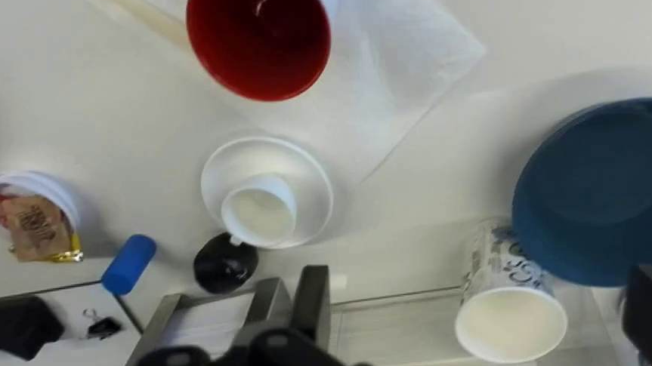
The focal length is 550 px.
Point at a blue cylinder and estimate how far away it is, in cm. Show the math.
Location: (119, 278)
Edge pixels: (111, 291), (147, 237)
Apparent span = √((147 - 111)² + (291 - 237)²) = 65 px
Physical span ≈ 6.6 cm
Distance from the camera = focal length · physical span / apparent span = 550 · 6.6 / 65 = 55.8 cm
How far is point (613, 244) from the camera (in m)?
0.508
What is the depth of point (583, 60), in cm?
43.8
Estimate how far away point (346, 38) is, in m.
0.438
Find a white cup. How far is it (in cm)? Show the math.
Location: (512, 318)
Edge pixels: (464, 284), (556, 301)
Apparent span = √((556 - 464)² + (301 - 284)²) = 94 px
Physical span ≈ 7.3 cm
Distance from the camera = focal length · physical span / apparent span = 550 · 7.3 / 94 = 42.7 cm
